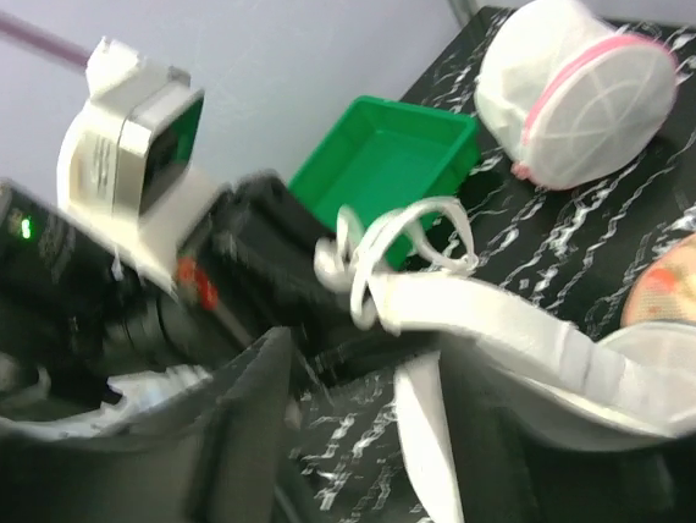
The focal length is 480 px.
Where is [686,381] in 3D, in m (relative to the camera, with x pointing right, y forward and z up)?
(0.259, 0.348, -0.092)

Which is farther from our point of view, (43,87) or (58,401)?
(43,87)

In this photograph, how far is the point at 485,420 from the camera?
78 mm

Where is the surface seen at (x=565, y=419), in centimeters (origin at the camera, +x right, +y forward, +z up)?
(3.6, 7.5, -2.6)

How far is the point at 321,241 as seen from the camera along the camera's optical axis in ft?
0.71

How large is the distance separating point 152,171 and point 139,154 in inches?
0.46

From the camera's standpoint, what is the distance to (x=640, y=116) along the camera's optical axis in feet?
1.51

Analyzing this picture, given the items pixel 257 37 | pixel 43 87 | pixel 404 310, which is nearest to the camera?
pixel 404 310

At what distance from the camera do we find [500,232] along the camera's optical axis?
0.56 meters

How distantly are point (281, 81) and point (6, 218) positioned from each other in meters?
0.58

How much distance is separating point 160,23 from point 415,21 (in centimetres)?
40.3

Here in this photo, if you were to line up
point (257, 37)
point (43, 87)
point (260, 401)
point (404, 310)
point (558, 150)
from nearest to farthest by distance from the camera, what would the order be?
point (260, 401) < point (404, 310) < point (558, 150) < point (43, 87) < point (257, 37)

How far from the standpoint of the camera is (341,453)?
52.7cm

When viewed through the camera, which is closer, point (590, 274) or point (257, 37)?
point (590, 274)

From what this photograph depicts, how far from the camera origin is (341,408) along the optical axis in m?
0.56

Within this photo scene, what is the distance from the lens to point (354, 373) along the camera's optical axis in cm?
21.7

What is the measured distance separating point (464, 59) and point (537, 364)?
26.99 inches

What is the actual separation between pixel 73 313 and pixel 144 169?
107 millimetres

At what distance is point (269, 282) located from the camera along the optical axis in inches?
7.73

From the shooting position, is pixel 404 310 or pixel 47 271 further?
pixel 47 271

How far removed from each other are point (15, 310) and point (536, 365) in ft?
0.75

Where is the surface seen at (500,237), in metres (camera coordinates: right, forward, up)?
(0.179, 0.556, 0.028)

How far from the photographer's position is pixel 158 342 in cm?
22.9
